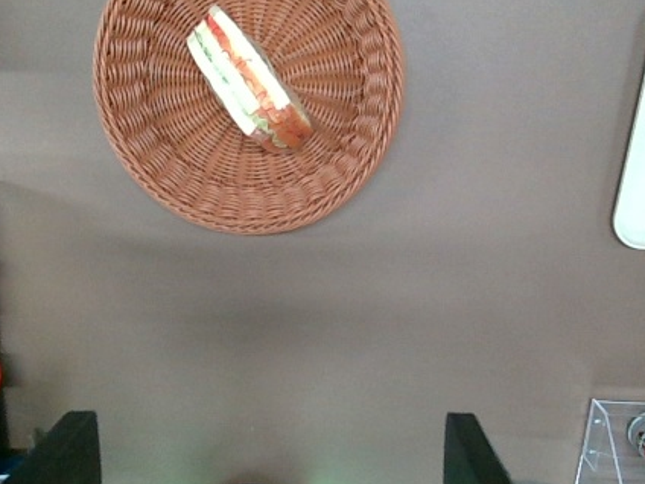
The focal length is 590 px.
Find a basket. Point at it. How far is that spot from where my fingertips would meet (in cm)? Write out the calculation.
Where the fingertips would meet: pixel (276, 422), depth ≈ 16.3 cm
Basket: pixel (155, 148), depth ≈ 60.2 cm
Forward = object depth - fingertip depth = 60.2 - 16.3 = 43.9 cm
Right of the fingertips ≈ -15.6 cm
Down from the fingertips ≈ -13.9 cm
Distance = sqrt(forward^2 + right^2 + down^2) = sqrt(43.9^2 + (-15.6)^2 + (-13.9)^2) = 48.6 cm
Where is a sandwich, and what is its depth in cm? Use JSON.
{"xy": [251, 81], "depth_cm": 50.5}
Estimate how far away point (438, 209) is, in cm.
64.0
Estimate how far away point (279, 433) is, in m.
0.710
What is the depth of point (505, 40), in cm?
59.6
